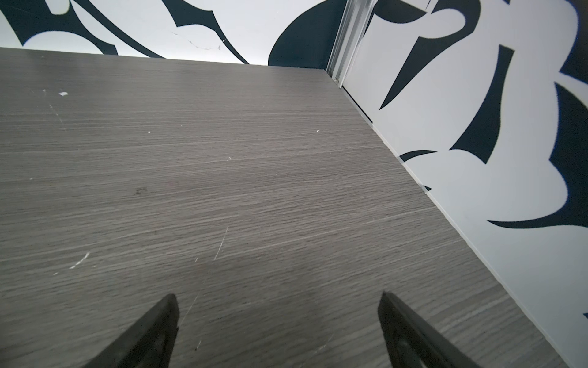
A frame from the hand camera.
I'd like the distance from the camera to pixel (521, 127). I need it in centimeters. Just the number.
21.2
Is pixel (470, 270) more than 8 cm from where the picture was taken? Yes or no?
Yes
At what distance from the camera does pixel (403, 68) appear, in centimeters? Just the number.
33.1
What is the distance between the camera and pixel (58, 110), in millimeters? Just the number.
226
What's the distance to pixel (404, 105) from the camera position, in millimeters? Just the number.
338
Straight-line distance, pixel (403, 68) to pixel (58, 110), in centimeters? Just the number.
46.6
